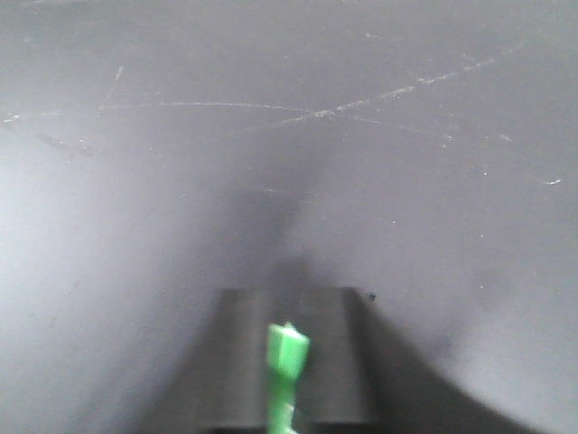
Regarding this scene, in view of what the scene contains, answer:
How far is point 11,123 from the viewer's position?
0.210 meters

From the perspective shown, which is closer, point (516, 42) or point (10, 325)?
point (10, 325)

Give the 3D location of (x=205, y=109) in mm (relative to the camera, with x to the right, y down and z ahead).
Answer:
(-39, -43, 211)

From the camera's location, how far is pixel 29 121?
0.210 m

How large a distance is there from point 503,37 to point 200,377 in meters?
0.214

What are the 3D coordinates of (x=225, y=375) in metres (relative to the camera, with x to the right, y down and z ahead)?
(-0.011, 0.031, 0.078)

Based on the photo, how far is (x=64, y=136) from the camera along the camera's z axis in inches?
8.17

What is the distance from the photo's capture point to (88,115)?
0.692ft

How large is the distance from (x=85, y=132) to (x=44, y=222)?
1.77 inches

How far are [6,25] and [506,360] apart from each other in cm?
27.7

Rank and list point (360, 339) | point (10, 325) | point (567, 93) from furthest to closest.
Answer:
point (567, 93), point (10, 325), point (360, 339)

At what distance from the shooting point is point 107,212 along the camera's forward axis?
0.197 meters

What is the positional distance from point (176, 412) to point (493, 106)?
0.635 feet

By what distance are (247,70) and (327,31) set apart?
4.5 centimetres

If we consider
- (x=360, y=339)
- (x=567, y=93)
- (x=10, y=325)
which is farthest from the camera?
(x=567, y=93)

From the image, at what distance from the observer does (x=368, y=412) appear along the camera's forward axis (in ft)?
0.234

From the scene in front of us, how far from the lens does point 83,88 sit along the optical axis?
21.5 cm

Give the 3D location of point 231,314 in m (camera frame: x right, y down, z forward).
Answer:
(-0.013, 0.025, 0.099)

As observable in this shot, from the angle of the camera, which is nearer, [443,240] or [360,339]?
[360,339]

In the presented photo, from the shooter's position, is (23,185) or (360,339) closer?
(360,339)

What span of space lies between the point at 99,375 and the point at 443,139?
0.176m

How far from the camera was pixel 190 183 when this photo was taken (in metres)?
0.200

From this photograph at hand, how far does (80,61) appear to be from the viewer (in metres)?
0.219
